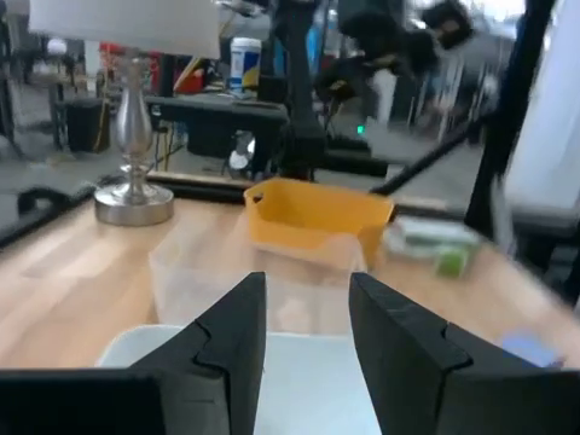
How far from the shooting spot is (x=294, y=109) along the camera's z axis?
0.682m

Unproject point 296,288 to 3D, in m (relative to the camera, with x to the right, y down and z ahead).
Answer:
(0.006, 0.069, 0.384)

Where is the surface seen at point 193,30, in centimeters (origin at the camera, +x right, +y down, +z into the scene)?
(-13.0, -25.2, 52.3)

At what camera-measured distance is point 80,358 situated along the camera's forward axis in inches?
12.54

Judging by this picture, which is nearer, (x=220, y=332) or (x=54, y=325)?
(x=220, y=332)

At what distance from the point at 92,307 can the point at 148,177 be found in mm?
439

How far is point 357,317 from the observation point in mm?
96

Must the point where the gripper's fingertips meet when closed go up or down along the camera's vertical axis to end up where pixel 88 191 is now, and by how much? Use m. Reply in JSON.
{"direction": "up", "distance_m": 0.065}

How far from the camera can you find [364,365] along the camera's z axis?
0.305ft

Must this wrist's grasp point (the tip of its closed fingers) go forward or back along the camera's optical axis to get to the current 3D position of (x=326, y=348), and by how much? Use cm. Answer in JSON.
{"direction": "forward", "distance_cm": 16.7}

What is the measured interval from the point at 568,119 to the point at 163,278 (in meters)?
3.876

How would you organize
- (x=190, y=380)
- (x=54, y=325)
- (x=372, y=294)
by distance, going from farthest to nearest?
(x=54, y=325) → (x=372, y=294) → (x=190, y=380)

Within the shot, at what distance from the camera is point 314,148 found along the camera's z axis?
705mm

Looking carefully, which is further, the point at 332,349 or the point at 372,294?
the point at 332,349

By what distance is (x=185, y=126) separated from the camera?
1.181 meters

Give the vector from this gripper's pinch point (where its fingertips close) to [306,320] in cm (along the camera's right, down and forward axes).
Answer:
(0.9, 7.6, 25.5)

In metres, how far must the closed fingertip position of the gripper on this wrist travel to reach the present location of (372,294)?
0.024

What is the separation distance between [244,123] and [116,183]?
505mm

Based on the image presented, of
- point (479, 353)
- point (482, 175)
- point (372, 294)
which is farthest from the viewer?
point (482, 175)

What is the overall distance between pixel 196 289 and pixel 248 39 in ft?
4.312

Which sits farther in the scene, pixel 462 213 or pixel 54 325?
pixel 462 213

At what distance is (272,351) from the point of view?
0.899 feet

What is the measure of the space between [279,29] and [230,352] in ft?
2.229

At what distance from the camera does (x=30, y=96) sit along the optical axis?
3692 mm

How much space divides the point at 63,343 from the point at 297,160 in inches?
19.04

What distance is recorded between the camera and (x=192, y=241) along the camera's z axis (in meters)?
0.531

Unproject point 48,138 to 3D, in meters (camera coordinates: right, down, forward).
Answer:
(-2.433, -0.800, 3.829)
